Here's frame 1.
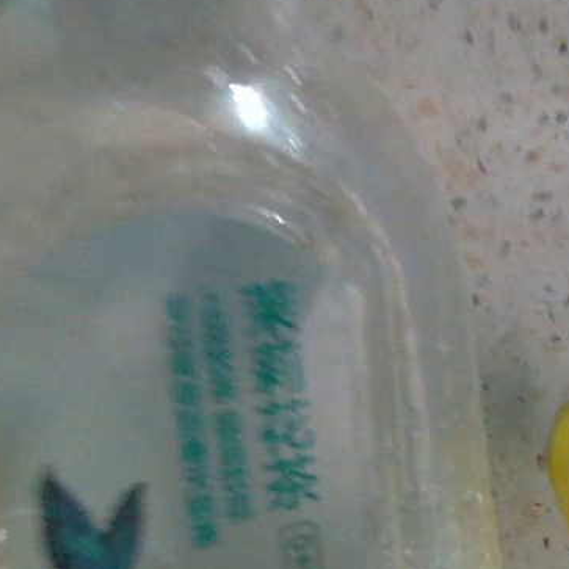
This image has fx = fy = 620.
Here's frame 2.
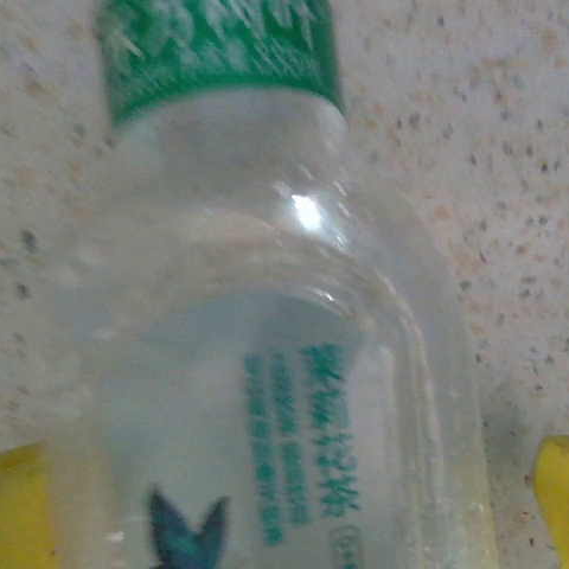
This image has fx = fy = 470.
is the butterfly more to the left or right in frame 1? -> left
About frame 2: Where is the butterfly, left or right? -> left
